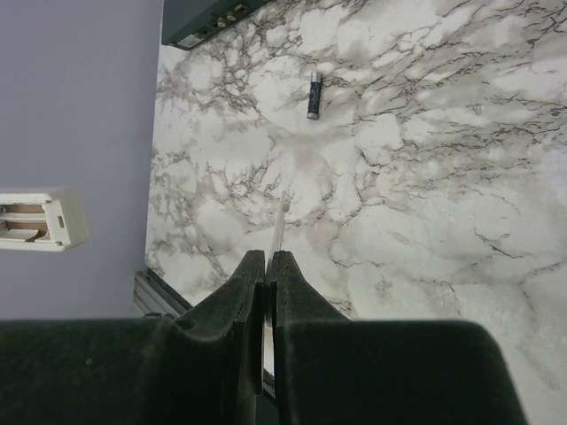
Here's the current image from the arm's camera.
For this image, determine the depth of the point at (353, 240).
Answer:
Roughly 12 in from the viewpoint.
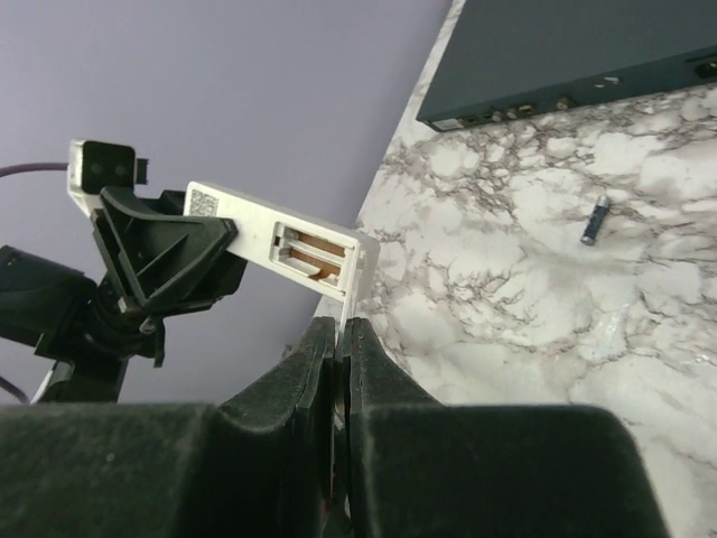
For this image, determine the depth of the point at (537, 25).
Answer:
Roughly 18 in from the viewpoint.
